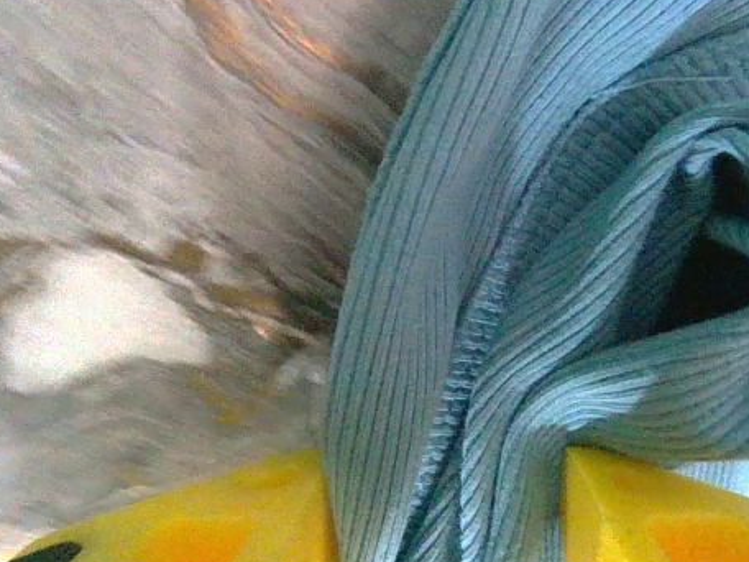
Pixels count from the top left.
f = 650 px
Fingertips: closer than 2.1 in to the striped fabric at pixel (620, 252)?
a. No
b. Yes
b
